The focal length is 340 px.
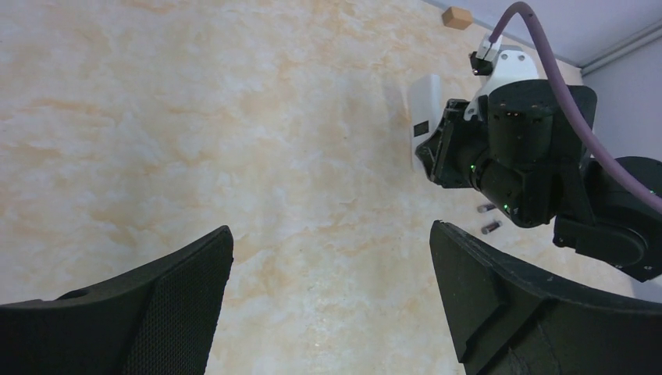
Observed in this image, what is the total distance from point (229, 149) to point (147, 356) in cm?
33.2

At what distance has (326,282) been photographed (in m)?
0.40

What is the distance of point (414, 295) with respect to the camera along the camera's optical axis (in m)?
0.45

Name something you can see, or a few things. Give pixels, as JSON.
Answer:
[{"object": "batteries", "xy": [485, 208]}]

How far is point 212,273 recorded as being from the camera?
4.68 inches

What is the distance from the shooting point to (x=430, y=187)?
507 mm

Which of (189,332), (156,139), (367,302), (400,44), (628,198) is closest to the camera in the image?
(189,332)

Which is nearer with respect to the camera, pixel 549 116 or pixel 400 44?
pixel 549 116

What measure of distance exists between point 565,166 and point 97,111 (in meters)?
0.43

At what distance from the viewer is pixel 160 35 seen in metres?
0.39

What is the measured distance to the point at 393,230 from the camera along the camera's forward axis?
1.506 feet

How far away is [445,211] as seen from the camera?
1.665 ft

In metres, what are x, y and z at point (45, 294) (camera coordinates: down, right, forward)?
(0.091, -0.250, 0.286)

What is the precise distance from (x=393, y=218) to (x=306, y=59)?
9.87 inches

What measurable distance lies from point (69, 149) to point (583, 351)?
403mm

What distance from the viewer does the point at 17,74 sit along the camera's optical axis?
1.040 ft

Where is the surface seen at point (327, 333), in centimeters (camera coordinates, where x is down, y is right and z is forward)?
(16.6, -1.0, 38.4)

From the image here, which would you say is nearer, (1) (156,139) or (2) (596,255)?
(2) (596,255)
